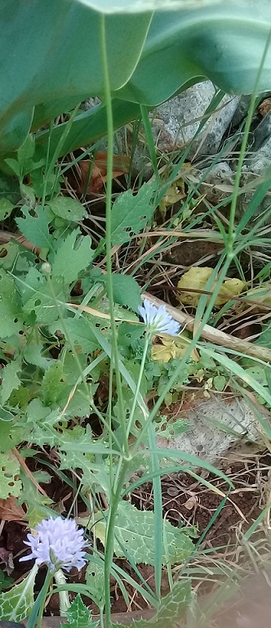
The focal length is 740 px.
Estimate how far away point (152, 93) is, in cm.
53.4
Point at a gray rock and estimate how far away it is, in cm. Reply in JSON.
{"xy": [210, 432], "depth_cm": 68.1}
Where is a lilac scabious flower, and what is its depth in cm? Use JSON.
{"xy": [57, 545], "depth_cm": 41.9}
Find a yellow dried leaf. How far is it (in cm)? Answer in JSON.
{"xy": [200, 284], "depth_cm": 69.9}
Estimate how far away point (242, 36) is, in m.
0.507
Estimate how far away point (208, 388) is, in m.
0.670
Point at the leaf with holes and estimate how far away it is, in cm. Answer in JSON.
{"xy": [144, 536], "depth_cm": 54.9}
